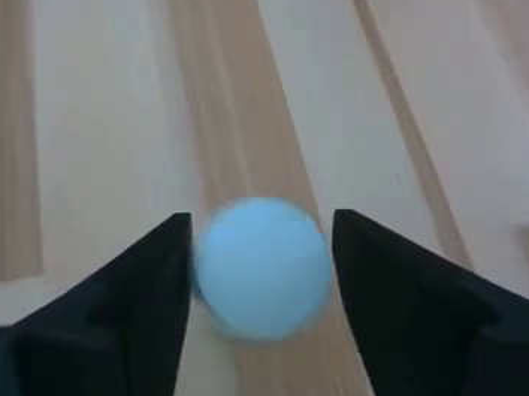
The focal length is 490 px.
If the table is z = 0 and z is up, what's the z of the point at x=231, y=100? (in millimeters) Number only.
0
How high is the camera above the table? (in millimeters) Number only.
154
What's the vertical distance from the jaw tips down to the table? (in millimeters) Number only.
47
